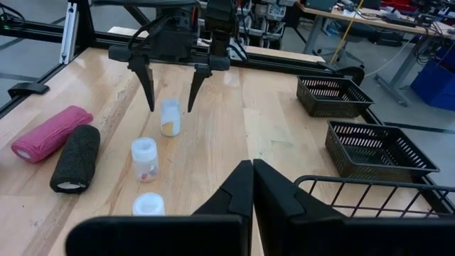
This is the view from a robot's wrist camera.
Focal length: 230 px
The real-world length of the vial located at <169, 116> comes to approximately 65 mm.
A gripper closing on the vial located at <169, 116> needs an opening of about 33 mm.
The distance between the lens and the black roll located at <75, 158> is 302 mm.
